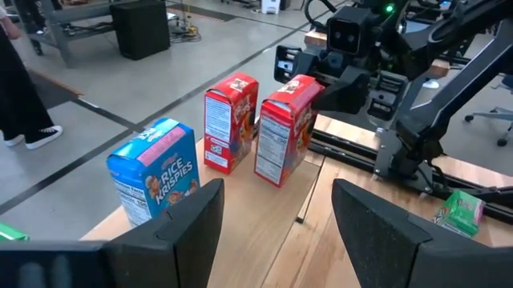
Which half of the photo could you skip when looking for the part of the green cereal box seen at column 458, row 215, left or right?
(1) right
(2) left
2
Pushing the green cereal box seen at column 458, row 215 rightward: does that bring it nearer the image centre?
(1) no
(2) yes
1
